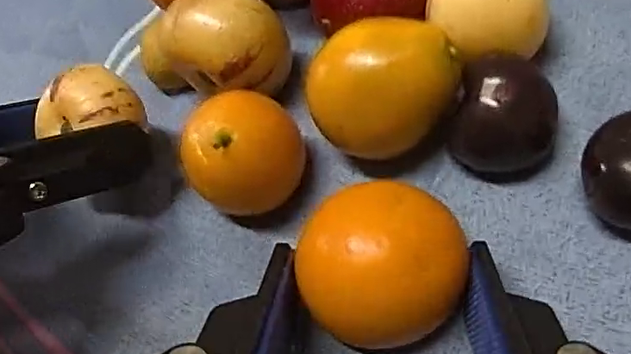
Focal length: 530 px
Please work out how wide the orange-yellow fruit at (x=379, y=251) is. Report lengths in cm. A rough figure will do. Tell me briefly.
The orange-yellow fruit at (x=379, y=251) has a width of 4 cm.

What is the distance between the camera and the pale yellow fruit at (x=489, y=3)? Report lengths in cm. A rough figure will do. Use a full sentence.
From where the picture was taken, the pale yellow fruit at (x=489, y=3) is about 14 cm away.

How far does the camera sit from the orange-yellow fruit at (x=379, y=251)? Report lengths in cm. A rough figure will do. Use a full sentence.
The estimated depth of the orange-yellow fruit at (x=379, y=251) from the camera is 10 cm.

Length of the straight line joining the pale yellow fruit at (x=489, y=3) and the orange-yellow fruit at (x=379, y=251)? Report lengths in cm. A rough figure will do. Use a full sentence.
A straight line from the pale yellow fruit at (x=489, y=3) to the orange-yellow fruit at (x=379, y=251) would be 8 cm long.

